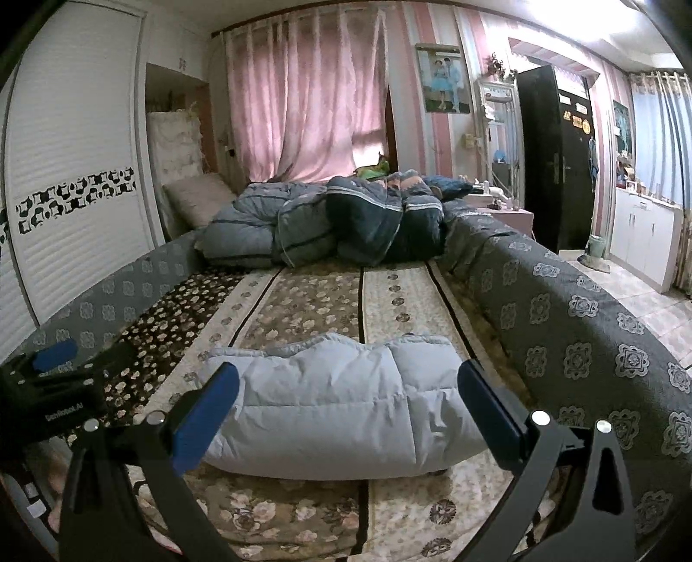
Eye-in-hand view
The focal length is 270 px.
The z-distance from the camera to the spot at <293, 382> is 0.44 m.
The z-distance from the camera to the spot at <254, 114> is 1.85 m.
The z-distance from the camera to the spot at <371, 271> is 1.22 m.
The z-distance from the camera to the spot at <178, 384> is 0.63 m.
